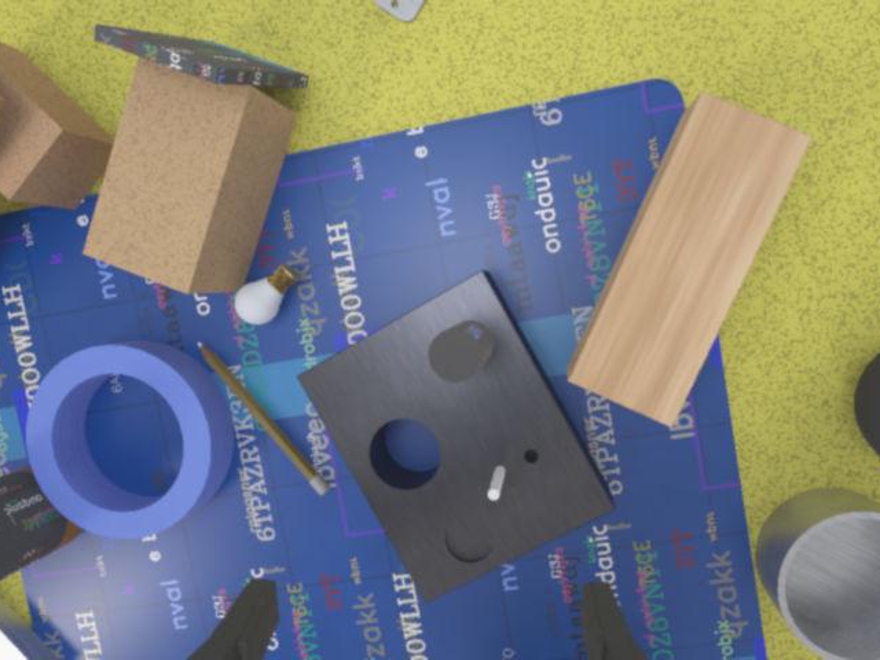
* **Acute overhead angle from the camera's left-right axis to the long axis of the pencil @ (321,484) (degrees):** 49
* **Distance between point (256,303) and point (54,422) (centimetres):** 13
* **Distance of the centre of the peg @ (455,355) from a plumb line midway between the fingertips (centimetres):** 4
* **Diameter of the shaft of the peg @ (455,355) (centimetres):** 2
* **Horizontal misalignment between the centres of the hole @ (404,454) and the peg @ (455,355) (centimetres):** 7
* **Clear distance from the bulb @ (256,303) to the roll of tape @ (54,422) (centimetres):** 4
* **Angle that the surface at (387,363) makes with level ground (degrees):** 0
